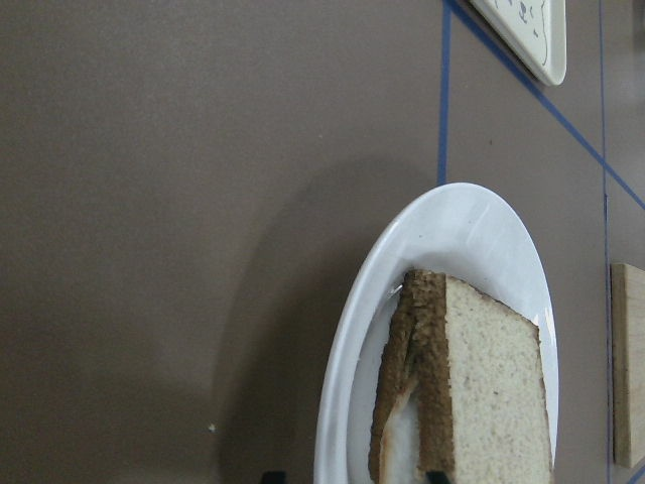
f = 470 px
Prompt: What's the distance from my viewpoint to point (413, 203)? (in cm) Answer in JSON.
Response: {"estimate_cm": 19.0}

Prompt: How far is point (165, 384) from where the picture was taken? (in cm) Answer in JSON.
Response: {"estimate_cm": 14.7}

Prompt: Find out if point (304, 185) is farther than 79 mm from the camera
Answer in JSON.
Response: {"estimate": true}

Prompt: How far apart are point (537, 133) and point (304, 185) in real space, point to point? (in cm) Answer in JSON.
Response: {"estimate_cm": 29.5}

